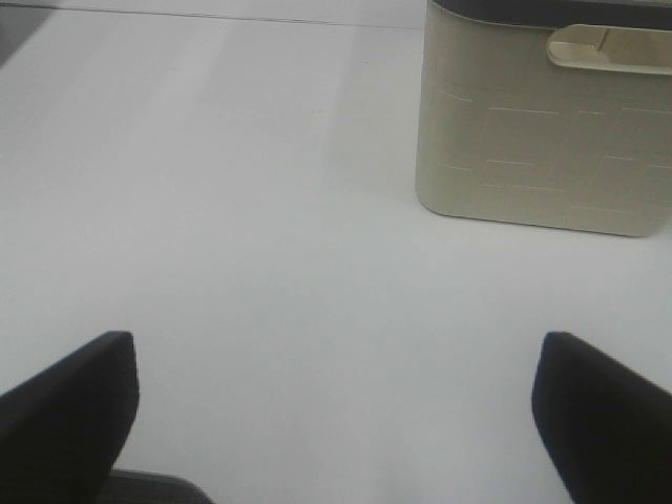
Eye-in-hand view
Should the TCP slide left or right to align with the beige bin at (536, 147)?
right

How far forward of the tool tip is the beige bin at (536, 147), along the tool axis? Give it in cm.
27.8

